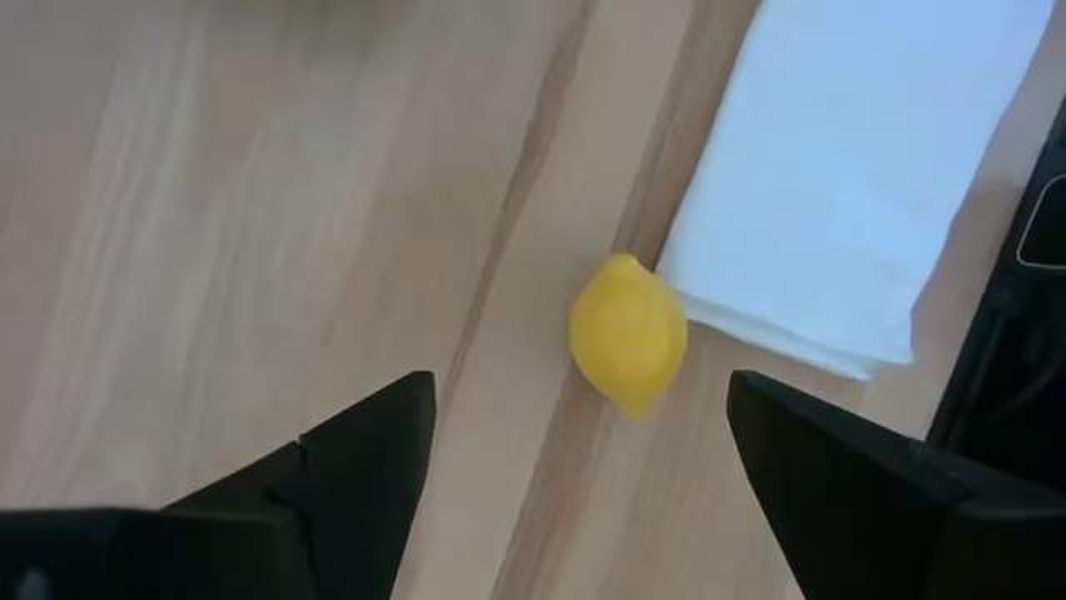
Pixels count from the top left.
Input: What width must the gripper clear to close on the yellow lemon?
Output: 4.4 cm
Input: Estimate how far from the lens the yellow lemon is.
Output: 19.0 cm
